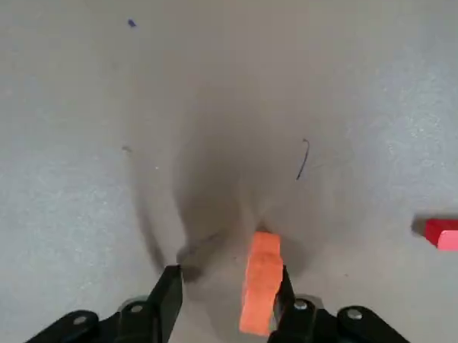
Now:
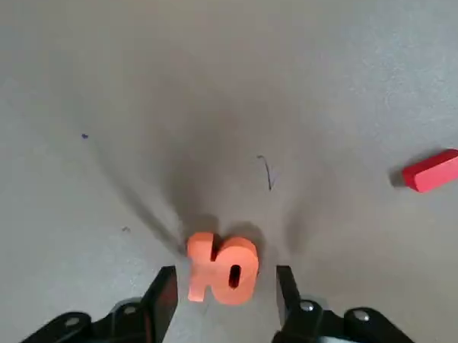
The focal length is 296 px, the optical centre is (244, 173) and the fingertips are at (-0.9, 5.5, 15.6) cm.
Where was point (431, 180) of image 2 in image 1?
[455, 241]
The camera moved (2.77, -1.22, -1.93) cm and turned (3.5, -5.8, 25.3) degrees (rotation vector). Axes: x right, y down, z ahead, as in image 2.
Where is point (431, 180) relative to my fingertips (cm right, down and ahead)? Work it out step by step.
Same point in image 1: (455, 241)
Lens distortion: small
With the camera's turn undone = (455, 241) rotated by (-3.5, 5.8, -25.3) degrees = (519, 153)
Parallax in x = 519 - 431 = 88 px
Pixels from centre = 519 - 244 = 275 px
Depth = (focal length · move right - pixels from centre · move ahead) / parallax = (296 · 2.77 - 275 · (-1.93)) / 88 = (819.92 - (-530.75)) / 88 = 1350.67 / 88 = 15.3 cm
Right of the camera = (x - centre x) · depth / focal length = (431 - 244) · 15.3 / 296 = 9.7 cm
Down from the camera = (y - centre y) · depth / focal length = (180 - 173) · 15.3 / 296 = 0.4 cm
From the fingertips = (right, down, depth) - fingertips = (9.7, 0.4, 15.3) - (-0.9, 5.5, 15.6) = (10.6, -5.1, -0.3) cm
Between the fingers? no
